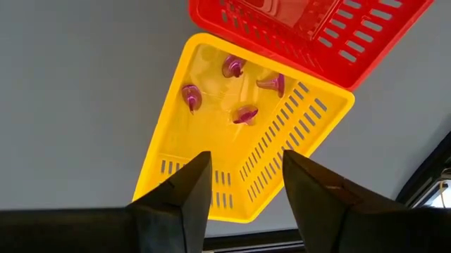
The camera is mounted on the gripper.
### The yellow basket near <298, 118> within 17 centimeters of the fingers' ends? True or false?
True.

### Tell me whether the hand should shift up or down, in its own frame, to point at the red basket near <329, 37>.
Up.

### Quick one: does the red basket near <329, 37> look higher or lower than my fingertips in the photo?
Higher.

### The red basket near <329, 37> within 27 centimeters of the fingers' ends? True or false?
True.

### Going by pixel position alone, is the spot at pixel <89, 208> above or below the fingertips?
Below.

